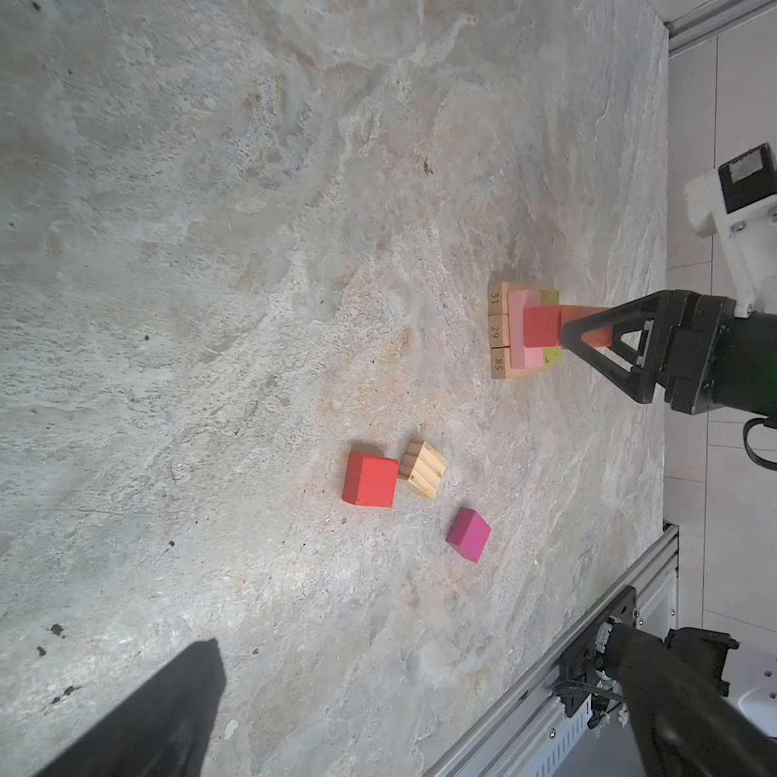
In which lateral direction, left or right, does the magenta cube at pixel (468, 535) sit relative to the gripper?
My answer: right.
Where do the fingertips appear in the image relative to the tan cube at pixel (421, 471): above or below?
The fingertips appear below the tan cube at pixel (421, 471) in the image.
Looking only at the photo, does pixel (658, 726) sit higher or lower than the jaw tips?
In the photo, pixel (658, 726) appears lower than the jaw tips.
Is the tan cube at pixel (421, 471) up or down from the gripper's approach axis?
Move down.
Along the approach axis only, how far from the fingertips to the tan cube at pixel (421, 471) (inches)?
Around 7.7 inches forward.
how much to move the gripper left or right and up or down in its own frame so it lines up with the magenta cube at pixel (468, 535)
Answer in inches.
You'd move 1.6 inches right and 6.0 inches down.
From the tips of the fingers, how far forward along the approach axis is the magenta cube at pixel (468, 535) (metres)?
Still 0.210 metres.
